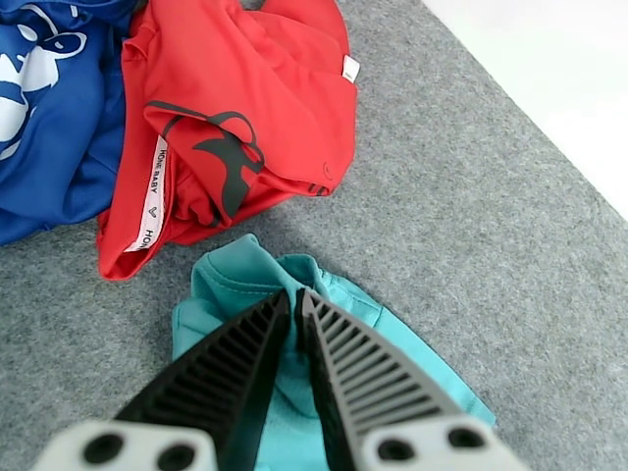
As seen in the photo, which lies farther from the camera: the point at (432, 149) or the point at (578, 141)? the point at (578, 141)
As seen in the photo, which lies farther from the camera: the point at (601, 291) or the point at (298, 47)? the point at (601, 291)
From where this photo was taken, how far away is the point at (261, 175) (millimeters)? approx. 233 millimetres
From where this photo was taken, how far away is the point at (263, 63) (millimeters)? approx. 214 millimetres
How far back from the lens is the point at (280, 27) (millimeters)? approx. 231 millimetres
